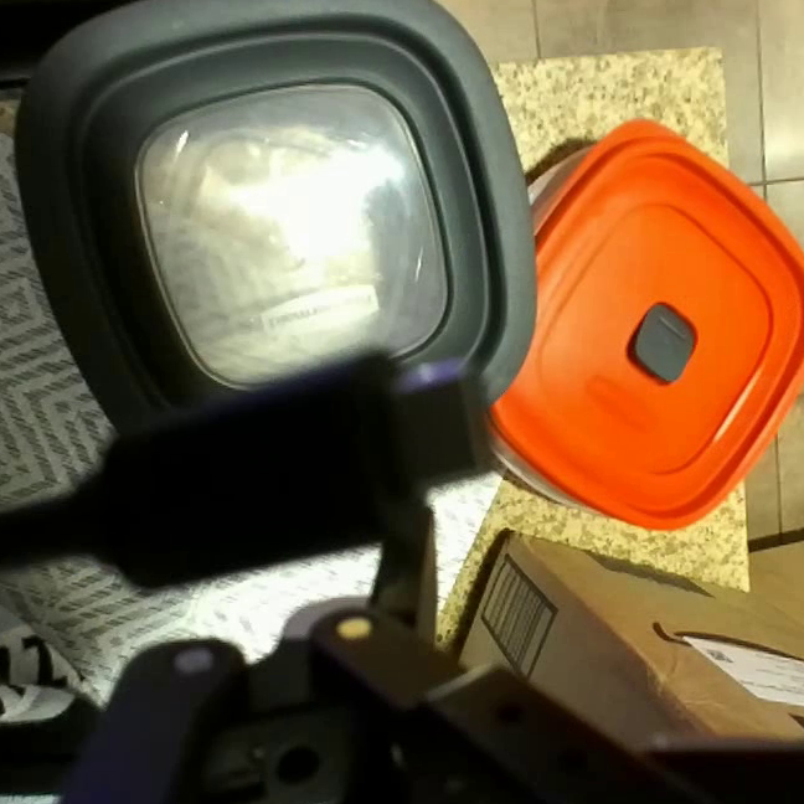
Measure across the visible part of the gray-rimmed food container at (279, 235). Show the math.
Actual size ≈ 17.8 cm
Opposite edges: (27, 221), (523, 185)
Apparent size = √((523 − 27)² + (221 − 185)²) = 497 px
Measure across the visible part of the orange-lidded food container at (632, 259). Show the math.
Actual size ≈ 17.6 cm
Opposite edges: (632, 525), (694, 147)
Apparent size = √((694 − 632)² + (525 − 147)²) = 383 px
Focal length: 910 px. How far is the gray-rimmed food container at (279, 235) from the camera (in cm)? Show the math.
Depth = focal length × actual size ÷ apparent size = 910 × 17.8 ÷ 497 = 32.6 cm
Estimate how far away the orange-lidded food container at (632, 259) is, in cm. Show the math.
Depth = focal length × actual size ÷ apparent size = 910 × 17.6 ÷ 383 = 41.8 cm
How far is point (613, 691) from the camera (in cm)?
34.6
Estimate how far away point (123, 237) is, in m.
0.327
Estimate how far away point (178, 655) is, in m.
0.106
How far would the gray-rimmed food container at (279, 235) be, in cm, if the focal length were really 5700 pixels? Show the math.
Depth = focal length × actual size ÷ apparent size = 5700 × 17.8 ÷ 497 = 204.1 cm
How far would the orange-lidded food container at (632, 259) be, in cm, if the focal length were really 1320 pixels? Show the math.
Depth = focal length × actual size ÷ apparent size = 1320 × 17.6 ÷ 383 = 60.7 cm
